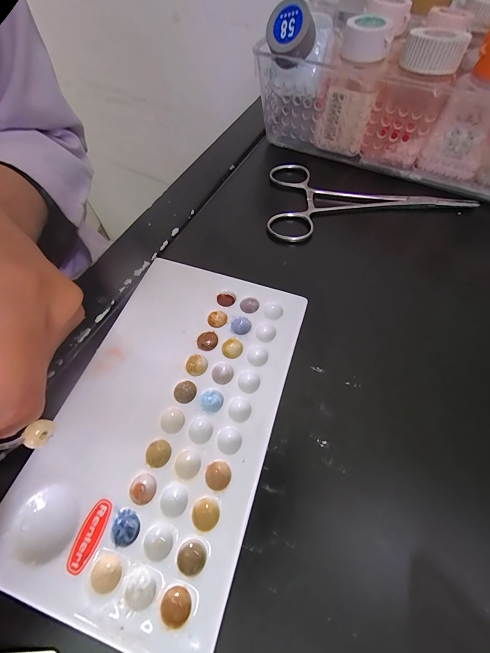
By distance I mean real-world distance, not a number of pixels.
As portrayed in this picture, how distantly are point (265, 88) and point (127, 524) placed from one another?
28.2 cm

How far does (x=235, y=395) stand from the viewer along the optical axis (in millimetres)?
130

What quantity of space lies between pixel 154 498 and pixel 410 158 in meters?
0.259

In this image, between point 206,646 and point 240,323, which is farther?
point 240,323

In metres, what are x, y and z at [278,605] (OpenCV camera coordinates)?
(0.012, 0.102, 0.103)

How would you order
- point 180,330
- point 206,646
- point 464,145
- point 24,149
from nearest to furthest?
point 206,646, point 180,330, point 464,145, point 24,149

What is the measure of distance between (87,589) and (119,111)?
775 mm

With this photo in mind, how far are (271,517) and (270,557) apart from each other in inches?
0.51

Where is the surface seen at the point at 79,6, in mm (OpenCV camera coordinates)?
(-290, -563, 497)

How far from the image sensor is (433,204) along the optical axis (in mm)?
200

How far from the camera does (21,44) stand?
208mm

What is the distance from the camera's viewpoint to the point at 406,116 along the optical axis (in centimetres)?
17.9

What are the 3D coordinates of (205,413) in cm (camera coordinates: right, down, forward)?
(-1.8, 3.9, 12.6)

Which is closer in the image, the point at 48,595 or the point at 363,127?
the point at 48,595

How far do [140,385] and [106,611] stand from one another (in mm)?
78

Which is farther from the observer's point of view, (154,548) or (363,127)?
(363,127)

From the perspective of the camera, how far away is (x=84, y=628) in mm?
93

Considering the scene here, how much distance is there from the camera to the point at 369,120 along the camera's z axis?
19.3 cm

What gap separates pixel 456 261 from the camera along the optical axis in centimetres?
22.2

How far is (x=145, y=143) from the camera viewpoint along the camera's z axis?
2.080 feet

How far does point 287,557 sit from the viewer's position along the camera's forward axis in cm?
11.0

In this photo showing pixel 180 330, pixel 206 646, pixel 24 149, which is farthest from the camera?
pixel 24 149
